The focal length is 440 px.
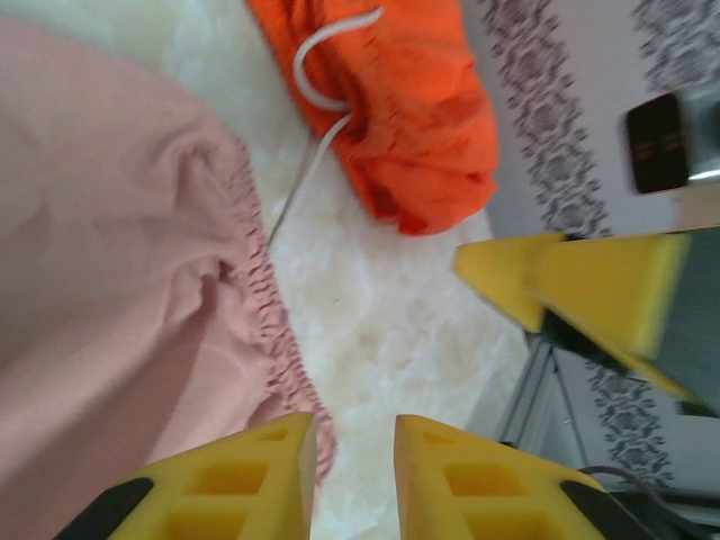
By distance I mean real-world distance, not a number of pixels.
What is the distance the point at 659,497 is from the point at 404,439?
2.301ft

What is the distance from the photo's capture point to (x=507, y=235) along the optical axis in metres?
0.571

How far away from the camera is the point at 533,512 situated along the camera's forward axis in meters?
0.058

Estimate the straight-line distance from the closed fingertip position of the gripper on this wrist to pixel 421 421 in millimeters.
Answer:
15

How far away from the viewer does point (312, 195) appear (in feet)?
0.903

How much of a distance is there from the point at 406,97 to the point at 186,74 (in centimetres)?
15.2

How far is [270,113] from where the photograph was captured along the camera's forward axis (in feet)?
0.849

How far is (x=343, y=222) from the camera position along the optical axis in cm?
29.6

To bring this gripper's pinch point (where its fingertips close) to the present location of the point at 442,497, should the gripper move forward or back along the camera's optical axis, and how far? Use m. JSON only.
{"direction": "back", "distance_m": 0.033}

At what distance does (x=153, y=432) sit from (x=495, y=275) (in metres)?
0.178

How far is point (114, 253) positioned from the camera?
140 millimetres

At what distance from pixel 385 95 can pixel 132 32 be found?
0.469ft

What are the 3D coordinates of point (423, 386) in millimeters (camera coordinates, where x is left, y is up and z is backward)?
(-55, -87, -340)

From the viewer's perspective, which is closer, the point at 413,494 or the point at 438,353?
the point at 413,494

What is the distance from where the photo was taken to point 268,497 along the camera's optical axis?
6.0cm

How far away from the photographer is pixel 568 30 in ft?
1.481

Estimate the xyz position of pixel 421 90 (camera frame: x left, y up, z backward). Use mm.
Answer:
(-53, 141, -341)

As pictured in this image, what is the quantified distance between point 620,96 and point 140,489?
1.767 ft

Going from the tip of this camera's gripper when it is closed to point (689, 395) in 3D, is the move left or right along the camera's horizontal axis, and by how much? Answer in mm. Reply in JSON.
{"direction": "right", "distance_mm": 93}

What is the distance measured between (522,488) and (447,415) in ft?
1.027

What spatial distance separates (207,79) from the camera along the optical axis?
8.91 inches

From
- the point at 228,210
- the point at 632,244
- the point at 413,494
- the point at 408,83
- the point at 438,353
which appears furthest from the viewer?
the point at 438,353

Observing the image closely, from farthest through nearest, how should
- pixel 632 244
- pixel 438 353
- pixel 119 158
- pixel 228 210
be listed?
pixel 438 353, pixel 228 210, pixel 119 158, pixel 632 244

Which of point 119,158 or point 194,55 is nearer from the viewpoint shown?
point 119,158

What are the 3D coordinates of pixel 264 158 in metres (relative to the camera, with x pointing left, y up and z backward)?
(0.049, 0.065, -0.249)

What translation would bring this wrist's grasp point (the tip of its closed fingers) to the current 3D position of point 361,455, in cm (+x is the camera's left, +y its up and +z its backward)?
(-0.5, -7.7, -17.8)
